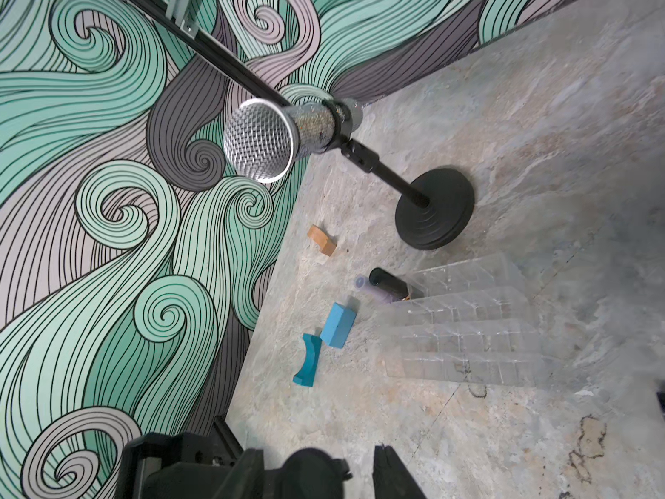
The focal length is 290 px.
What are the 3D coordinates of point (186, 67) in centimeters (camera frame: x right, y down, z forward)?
(-30.9, -35.7, 57.7)

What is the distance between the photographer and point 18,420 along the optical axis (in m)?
0.429

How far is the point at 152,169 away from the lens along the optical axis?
0.540 meters

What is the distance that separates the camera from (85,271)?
47.3 centimetres

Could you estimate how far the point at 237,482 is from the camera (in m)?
0.072

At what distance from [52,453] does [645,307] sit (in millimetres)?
798

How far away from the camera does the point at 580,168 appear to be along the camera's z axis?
28.3cm

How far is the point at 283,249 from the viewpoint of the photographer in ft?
2.179

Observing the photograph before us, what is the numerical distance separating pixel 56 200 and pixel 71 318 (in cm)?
18.6

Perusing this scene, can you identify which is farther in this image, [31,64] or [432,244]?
[31,64]

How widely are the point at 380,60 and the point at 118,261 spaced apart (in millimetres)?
598

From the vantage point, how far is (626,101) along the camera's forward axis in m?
0.270

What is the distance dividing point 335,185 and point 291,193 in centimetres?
20.7

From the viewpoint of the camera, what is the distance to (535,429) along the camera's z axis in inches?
10.32

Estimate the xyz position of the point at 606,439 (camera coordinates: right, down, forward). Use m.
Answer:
(0.206, 0.134, 0.232)

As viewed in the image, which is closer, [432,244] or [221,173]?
[432,244]

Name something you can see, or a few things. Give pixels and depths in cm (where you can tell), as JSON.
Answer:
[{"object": "teal arch", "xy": [307, 362], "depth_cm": 47.8}, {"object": "blue block", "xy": [338, 325], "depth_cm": 43.3}, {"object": "lavender lipstick", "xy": [377, 294]}, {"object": "clear organizer", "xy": [467, 329]}, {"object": "microphone", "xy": [260, 140], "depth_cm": 19.9}]

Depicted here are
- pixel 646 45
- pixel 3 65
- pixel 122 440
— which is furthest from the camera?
pixel 122 440
